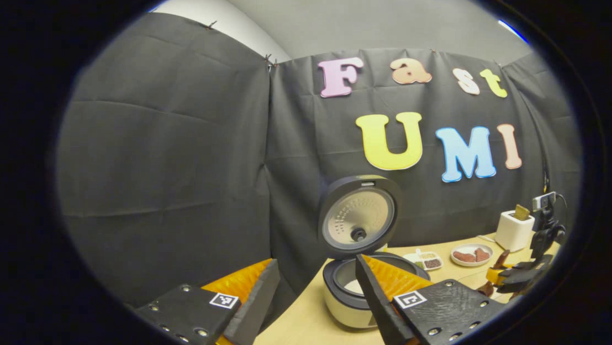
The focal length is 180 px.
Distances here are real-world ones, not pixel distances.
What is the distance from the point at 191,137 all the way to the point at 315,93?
77.5 centimetres

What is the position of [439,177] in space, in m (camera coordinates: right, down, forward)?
(0.675, 0.029, 0.707)

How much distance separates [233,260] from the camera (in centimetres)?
70.1

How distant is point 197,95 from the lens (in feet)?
2.082

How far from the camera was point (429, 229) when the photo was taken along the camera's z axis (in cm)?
71.8

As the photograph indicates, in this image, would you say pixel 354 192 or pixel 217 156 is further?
pixel 217 156

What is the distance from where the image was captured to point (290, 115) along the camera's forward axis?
103.9cm

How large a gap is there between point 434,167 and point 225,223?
3.481ft

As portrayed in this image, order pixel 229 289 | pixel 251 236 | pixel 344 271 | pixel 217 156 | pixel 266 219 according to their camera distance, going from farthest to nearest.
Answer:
pixel 266 219, pixel 251 236, pixel 217 156, pixel 344 271, pixel 229 289

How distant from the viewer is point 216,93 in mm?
741

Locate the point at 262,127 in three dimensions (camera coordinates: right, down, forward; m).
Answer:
(-0.272, -0.311, 1.041)

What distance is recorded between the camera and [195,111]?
0.632 meters

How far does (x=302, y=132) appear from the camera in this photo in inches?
39.63

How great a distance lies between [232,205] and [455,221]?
1.163 m

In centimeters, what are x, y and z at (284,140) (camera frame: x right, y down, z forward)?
(-12.7, -21.2, 102.1)

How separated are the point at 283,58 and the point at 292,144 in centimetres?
232.5

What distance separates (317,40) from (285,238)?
10.000ft

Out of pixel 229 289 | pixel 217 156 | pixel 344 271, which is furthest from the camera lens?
pixel 217 156

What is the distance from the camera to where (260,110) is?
3.426 feet

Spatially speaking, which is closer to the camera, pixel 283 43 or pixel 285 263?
pixel 285 263

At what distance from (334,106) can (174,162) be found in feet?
2.885

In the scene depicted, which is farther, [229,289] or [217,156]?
[217,156]

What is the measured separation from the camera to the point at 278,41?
7.024 feet
